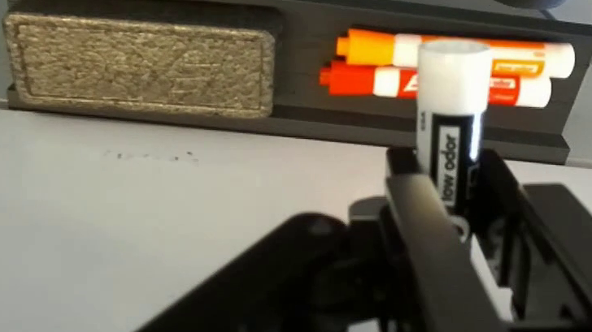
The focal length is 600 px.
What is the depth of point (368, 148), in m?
0.326
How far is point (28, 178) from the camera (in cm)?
26.6
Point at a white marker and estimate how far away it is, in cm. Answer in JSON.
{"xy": [454, 60], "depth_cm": 14.0}
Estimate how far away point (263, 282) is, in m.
0.100
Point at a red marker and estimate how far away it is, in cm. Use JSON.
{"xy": [350, 80], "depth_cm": 30.8}
